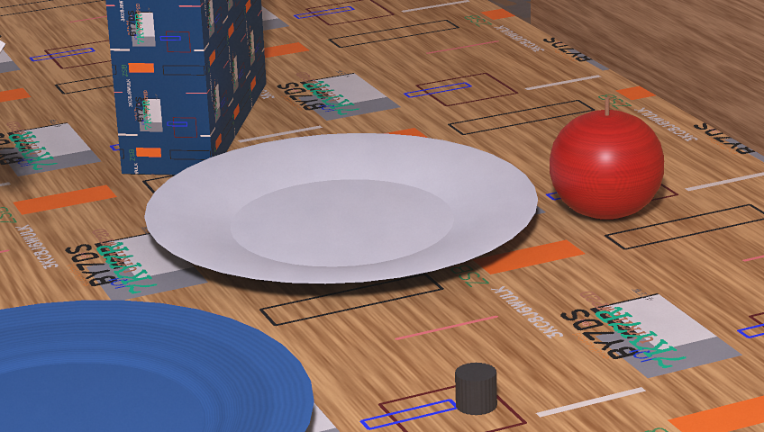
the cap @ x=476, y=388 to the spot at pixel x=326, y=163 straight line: 12.5 inches.
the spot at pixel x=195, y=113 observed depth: 48.0 inches.
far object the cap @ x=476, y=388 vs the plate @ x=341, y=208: The plate.
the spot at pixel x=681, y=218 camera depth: 45.2 inches.
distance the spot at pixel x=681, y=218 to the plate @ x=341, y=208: 7.7 inches.
